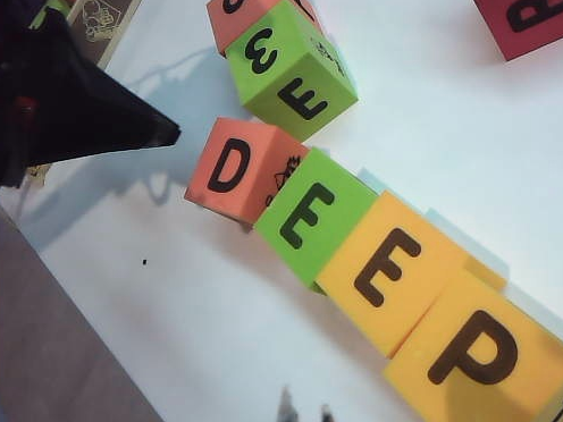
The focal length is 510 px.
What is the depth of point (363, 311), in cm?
20.4
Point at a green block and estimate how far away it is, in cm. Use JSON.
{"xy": [293, 68], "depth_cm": 27.9}
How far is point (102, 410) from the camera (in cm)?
157.7
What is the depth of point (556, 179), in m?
0.232
